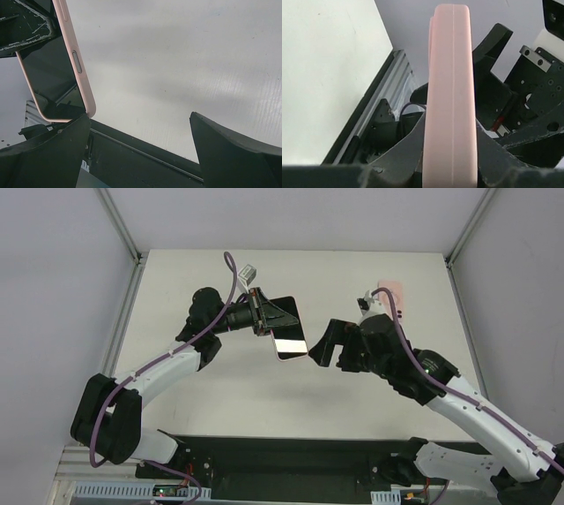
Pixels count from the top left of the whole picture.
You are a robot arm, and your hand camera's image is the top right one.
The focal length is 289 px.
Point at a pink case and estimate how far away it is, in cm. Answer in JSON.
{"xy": [451, 91], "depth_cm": 8.6}
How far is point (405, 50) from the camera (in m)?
0.832
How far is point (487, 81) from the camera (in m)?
0.310
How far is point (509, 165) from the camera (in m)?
0.077
